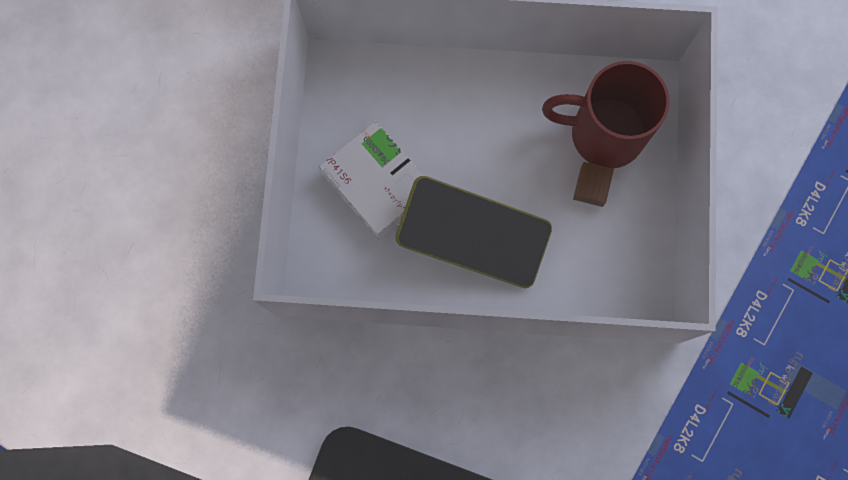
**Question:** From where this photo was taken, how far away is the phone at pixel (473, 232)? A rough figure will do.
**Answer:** about 90cm

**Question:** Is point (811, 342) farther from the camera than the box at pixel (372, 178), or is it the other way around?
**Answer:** point (811, 342)

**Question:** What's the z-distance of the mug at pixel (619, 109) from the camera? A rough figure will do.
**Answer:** about 96cm

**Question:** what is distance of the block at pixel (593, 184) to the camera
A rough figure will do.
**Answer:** about 93cm

